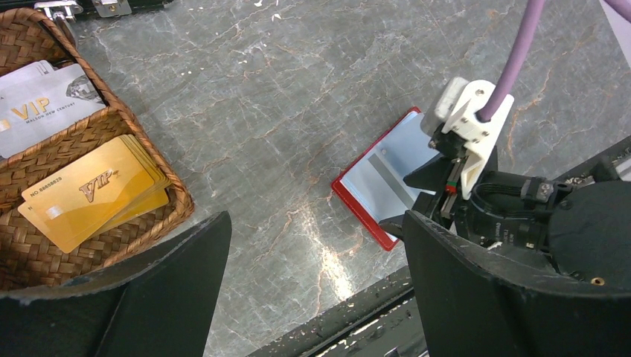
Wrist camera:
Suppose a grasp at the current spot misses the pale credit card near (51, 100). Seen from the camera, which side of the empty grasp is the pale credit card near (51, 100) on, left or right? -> left
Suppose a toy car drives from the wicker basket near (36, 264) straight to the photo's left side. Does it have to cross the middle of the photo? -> no
